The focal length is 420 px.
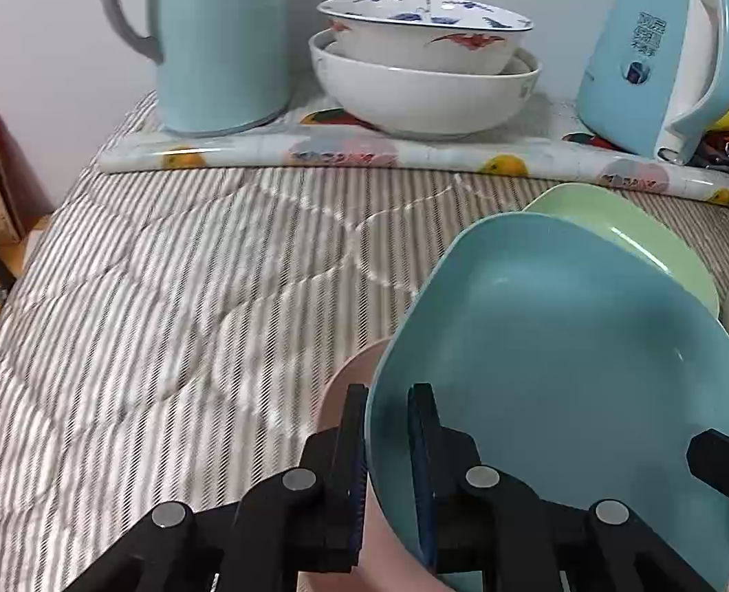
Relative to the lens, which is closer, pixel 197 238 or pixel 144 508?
pixel 144 508

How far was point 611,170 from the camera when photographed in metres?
0.295

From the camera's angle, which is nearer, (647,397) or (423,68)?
(647,397)

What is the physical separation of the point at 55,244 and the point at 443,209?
0.966ft

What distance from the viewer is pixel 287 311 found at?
23.1 centimetres

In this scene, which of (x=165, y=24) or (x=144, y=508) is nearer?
(x=144, y=508)

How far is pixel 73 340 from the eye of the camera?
213 millimetres

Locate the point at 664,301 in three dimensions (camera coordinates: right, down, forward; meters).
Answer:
(0.130, 0.003, 0.150)

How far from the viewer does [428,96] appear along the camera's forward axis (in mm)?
260

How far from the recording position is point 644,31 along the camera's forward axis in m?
0.263

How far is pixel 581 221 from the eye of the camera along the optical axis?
0.877ft

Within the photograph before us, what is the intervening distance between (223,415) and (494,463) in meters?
0.130

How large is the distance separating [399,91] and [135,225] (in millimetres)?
209

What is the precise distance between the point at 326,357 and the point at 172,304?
10.0 centimetres

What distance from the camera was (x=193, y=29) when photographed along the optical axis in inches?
10.25

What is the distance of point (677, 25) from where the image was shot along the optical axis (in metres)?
0.236

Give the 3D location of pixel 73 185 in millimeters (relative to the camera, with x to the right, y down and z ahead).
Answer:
(-262, -97, 303)
